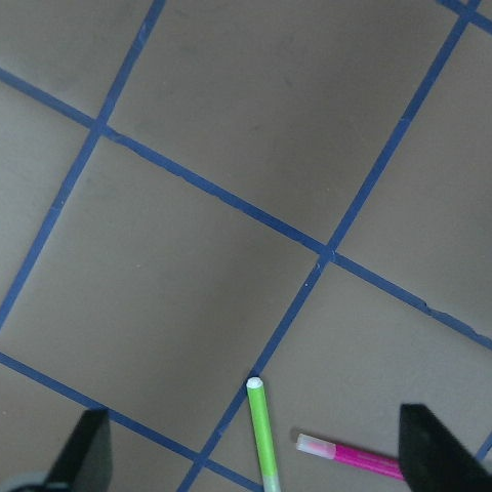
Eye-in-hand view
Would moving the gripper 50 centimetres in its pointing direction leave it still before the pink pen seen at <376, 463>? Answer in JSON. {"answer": false}
